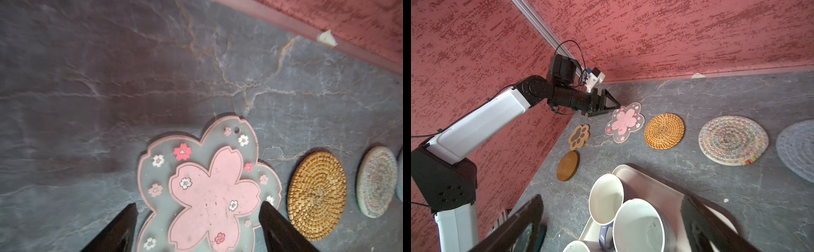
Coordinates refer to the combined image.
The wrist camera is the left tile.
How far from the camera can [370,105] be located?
0.769 feet

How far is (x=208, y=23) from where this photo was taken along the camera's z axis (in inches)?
5.40

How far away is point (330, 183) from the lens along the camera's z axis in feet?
0.663

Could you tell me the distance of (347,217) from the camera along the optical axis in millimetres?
225

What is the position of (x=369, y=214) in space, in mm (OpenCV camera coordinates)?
(258, 127, 231)

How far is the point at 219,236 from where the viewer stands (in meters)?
0.147

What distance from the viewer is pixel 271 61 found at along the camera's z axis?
16.5 centimetres

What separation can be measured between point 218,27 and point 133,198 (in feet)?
0.530

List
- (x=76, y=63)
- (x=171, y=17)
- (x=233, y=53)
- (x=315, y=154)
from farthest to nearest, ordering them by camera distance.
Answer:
(x=315, y=154)
(x=233, y=53)
(x=171, y=17)
(x=76, y=63)

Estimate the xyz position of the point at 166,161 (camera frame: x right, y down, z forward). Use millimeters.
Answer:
(-31, 29, 127)

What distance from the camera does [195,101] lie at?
0.444 ft

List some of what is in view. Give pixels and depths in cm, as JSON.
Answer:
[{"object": "flower coaster", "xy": [208, 196], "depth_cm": 14.2}]

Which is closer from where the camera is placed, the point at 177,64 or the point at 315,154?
the point at 177,64

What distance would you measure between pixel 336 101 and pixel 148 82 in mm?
245

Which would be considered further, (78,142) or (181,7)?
(181,7)

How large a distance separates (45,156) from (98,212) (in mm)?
52

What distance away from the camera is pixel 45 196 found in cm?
9.9

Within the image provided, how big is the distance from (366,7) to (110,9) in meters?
0.268
